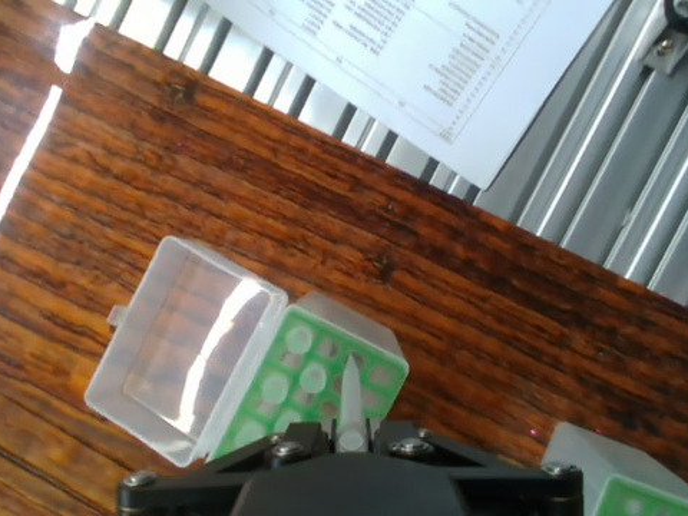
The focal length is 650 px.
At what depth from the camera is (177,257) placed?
0.451 metres

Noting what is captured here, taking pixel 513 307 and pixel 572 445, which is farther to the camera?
pixel 513 307

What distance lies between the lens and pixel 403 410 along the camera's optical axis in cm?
53.7

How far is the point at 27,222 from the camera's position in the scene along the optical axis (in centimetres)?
54.1

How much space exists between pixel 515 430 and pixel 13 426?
1.367 ft

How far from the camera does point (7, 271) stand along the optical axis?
54.4cm

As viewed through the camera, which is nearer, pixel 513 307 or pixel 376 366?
pixel 376 366

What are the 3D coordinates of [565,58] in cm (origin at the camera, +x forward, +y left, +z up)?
(51.4, -17.7, 16.0)

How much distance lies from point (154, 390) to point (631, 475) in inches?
13.39

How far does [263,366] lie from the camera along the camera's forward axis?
39.9 cm

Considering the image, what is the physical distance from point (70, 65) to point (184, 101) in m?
0.095

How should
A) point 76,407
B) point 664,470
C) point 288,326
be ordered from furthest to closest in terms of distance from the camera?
point 76,407 > point 664,470 > point 288,326

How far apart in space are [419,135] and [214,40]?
18.2cm

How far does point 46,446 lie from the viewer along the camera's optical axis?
551 millimetres

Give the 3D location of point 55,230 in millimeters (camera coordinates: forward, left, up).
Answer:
(540, 237, 23)

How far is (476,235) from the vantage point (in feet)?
1.729

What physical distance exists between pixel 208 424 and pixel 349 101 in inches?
10.73

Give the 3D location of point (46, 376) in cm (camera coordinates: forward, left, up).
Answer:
(54.8, 24.6, -9.8)

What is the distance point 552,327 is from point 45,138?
1.451 ft

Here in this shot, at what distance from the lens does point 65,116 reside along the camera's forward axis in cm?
53.4

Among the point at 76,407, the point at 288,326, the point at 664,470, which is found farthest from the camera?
the point at 76,407

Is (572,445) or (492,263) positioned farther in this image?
(492,263)

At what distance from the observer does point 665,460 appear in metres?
0.530
